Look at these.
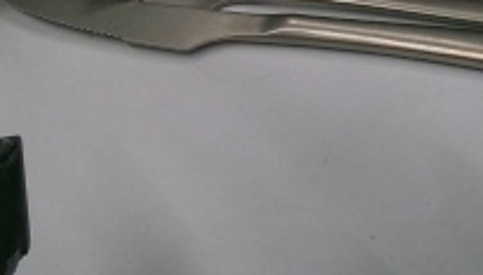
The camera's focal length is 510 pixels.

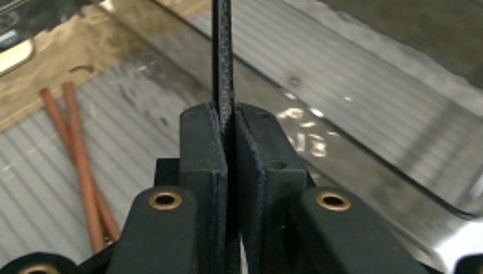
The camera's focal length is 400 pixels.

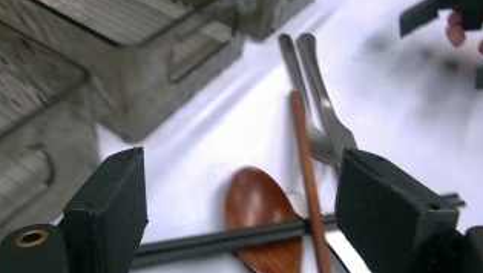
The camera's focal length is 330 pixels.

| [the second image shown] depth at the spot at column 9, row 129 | 25.8 centimeters. |
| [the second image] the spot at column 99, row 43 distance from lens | 26.5 centimeters. |
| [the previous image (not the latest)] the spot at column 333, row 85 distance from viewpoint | 31.5 centimeters. |
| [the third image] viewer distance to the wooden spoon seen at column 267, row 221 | 19.1 centimeters. |
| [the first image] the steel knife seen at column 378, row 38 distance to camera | 16.5 centimeters. |
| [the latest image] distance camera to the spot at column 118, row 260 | 7.5 centimeters. |
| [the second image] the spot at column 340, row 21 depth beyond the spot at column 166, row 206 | 28.5 centimeters. |
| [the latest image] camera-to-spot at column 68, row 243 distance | 6.6 centimeters. |
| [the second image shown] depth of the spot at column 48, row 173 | 24.3 centimeters. |
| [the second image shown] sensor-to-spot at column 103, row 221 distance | 23.0 centimeters. |
